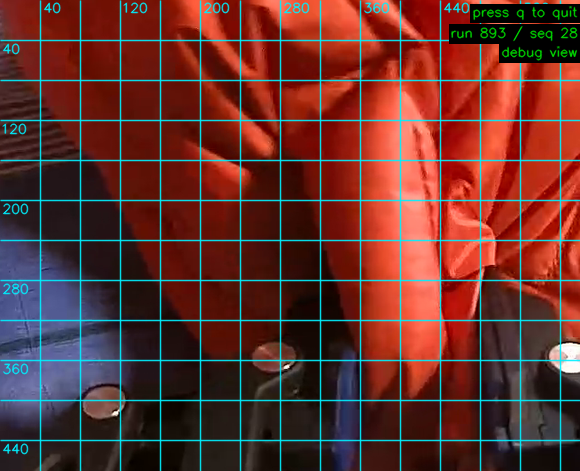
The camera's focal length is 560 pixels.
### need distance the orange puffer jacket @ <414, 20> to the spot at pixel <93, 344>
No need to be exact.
approx. 0.12 m

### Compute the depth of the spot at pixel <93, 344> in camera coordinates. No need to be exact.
approx. 0.15 m

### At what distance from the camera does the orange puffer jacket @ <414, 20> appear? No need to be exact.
approx. 0.08 m

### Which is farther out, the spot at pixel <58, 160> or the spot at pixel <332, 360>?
the spot at pixel <58, 160>

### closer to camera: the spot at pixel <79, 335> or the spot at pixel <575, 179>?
the spot at pixel <575, 179>

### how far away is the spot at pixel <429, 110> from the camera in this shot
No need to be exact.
approx. 0.08 m

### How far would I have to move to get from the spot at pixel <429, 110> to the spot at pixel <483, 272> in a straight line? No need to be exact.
approx. 0.03 m

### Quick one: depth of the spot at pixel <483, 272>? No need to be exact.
approx. 0.09 m

